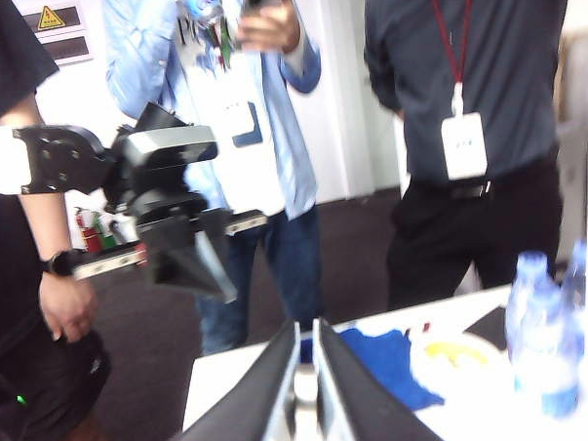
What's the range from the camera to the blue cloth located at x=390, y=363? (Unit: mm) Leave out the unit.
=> 621
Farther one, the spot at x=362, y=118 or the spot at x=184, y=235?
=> spot at x=362, y=118
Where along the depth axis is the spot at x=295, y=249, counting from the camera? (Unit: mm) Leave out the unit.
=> 1181
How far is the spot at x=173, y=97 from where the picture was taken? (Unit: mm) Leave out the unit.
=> 966
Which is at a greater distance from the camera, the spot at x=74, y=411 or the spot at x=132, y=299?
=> spot at x=132, y=299
